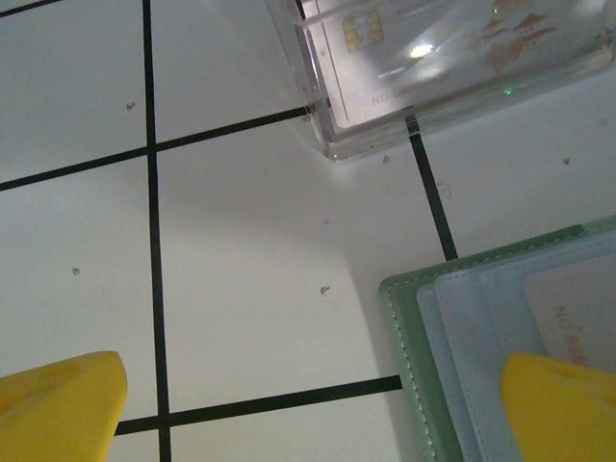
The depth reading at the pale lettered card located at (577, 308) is 0.101 m.
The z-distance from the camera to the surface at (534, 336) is 0.101 m.
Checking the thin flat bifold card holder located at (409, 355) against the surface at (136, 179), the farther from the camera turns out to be the surface at (136, 179).
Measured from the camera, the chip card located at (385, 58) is 0.116 m away.
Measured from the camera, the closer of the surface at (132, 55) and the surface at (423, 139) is the surface at (423, 139).
